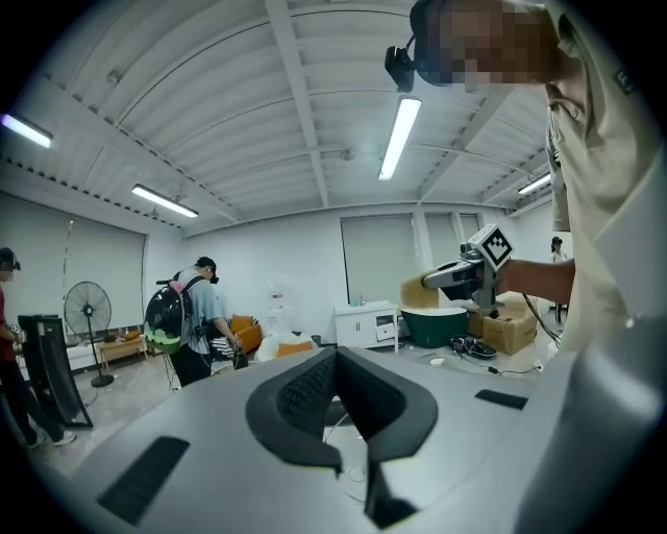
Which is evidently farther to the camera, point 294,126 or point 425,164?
point 425,164

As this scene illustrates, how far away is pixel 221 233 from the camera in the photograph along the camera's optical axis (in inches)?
126.06

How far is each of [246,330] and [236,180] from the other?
2.54 meters

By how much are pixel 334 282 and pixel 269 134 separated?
8.301 ft

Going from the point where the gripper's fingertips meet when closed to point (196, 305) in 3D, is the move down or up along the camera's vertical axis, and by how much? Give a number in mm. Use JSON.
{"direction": "down", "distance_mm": 216}

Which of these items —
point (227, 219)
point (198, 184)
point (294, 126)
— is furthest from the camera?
point (227, 219)

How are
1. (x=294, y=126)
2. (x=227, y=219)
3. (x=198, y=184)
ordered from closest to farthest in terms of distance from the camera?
(x=294, y=126) < (x=198, y=184) < (x=227, y=219)

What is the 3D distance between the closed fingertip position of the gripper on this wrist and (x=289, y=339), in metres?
2.73

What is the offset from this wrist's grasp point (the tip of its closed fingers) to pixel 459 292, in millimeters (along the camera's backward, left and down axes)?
(-182, -268, -2)

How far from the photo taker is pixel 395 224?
317.8 cm

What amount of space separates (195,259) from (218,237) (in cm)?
86.6

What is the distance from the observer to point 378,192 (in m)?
2.88

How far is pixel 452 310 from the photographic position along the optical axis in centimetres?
245.1

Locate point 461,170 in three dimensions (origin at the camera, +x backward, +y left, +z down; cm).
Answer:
(-202.1, -221.0, -172.0)

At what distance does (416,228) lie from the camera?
308.6cm

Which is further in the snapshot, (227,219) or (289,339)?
(227,219)

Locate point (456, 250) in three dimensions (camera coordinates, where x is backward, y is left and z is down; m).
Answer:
(-3.051, -2.812, -0.426)

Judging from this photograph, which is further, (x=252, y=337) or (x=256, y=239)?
(x=256, y=239)

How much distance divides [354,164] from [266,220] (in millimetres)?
2159

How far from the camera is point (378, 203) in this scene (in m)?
2.93

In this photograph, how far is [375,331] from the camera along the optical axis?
7.894 ft

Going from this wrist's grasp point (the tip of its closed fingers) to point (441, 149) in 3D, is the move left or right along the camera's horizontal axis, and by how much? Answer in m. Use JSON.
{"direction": "right", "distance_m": 1.312}

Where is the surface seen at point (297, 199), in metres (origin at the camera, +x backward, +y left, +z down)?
(-2.918, 0.715, -1.378)

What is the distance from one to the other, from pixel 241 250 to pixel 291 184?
1.82m

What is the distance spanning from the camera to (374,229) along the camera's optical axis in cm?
317.5

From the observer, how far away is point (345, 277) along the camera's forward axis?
3.04 metres

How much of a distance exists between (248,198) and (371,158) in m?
2.23
